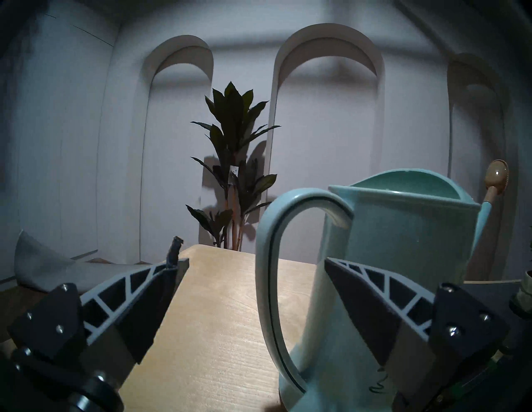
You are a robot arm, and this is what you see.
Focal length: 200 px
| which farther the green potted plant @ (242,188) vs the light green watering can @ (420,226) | green potted plant |
